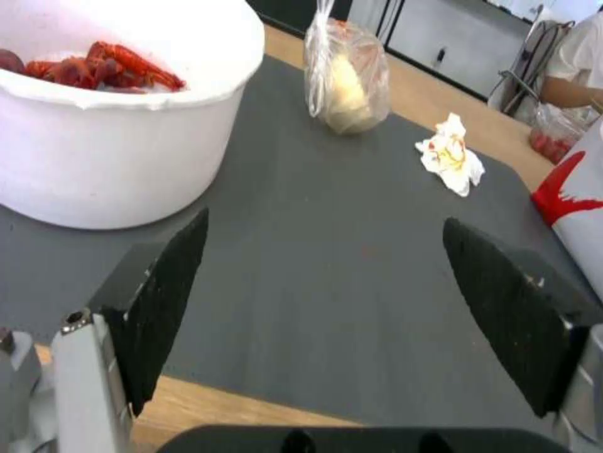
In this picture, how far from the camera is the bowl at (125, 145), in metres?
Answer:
About 0.163 metres
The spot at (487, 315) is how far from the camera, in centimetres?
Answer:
About 10.2 centimetres
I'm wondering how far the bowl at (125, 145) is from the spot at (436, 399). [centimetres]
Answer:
About 23.5 centimetres
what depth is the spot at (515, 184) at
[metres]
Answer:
About 0.512 metres
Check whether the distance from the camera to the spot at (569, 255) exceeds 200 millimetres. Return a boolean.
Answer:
True
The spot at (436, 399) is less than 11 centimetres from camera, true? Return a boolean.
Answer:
False
